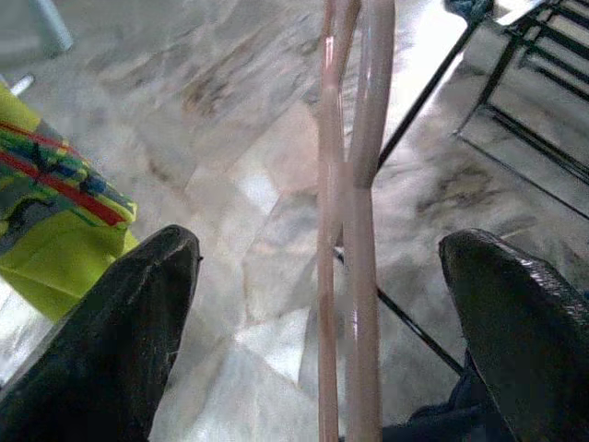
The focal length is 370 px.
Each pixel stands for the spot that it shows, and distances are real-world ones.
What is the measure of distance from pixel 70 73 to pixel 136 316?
123.5 centimetres

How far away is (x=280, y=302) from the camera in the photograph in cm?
78.5

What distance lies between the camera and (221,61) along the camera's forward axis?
114.2cm

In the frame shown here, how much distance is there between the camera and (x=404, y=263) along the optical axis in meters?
0.855

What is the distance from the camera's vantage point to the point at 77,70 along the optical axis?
1058 millimetres

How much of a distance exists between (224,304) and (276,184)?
12.87 inches

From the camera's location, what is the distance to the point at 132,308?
0.210 feet

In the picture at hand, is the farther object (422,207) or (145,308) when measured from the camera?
(422,207)

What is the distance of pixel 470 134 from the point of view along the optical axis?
108.3cm

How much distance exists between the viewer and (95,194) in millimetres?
367

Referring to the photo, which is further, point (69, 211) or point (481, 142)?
point (481, 142)

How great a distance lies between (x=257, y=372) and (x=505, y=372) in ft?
2.284

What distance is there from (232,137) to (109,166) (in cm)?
31.4

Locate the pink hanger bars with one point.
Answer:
(354, 185)

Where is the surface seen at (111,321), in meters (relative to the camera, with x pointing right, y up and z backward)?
(-0.029, -0.016, -0.060)

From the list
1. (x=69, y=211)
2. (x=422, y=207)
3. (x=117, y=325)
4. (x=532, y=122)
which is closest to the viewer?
(x=117, y=325)

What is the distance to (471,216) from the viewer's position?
3.084 feet

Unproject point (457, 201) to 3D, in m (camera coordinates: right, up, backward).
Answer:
(0.418, 0.050, -0.960)
